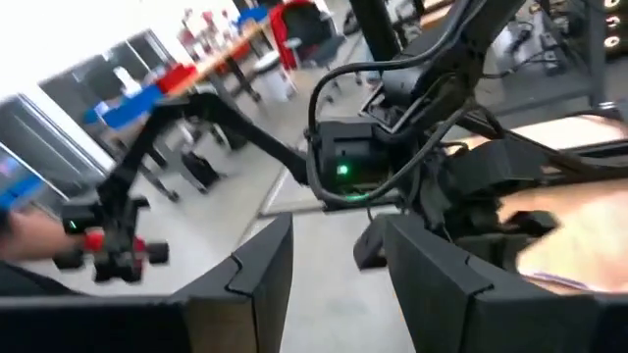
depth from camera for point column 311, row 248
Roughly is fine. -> Around 7 feet.
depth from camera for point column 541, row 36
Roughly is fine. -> Around 7 feet.
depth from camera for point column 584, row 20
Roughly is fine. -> Around 5 feet.
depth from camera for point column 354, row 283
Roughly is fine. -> Around 5 feet.
